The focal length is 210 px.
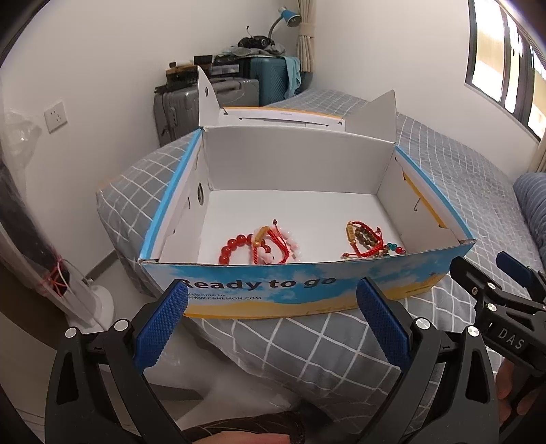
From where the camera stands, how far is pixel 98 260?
0.772 metres

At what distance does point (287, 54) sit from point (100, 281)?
1.699 meters

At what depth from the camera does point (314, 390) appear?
0.662 feet

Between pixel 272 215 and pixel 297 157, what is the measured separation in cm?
10.4

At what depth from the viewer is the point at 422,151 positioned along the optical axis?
28.04 inches

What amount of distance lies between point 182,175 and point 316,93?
1208 mm

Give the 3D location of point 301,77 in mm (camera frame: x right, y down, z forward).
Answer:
(198, -972, 1132)

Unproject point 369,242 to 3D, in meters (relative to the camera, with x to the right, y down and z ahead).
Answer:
(0.149, 0.027, 0.296)

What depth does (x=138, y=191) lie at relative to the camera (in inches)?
14.00

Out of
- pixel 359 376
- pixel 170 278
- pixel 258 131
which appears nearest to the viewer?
pixel 170 278

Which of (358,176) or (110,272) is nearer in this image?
(358,176)

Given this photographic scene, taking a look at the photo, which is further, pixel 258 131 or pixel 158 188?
pixel 158 188

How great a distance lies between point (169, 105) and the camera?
64.3 cm

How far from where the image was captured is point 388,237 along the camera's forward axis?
0.318 m

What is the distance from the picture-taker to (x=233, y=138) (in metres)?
0.300

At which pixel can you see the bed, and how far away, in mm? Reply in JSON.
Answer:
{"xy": [307, 345], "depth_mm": 210}

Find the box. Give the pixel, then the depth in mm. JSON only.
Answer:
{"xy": [259, 290], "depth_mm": 164}

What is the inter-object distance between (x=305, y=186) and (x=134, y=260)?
13.74 inches

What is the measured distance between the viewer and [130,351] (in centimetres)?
5.3
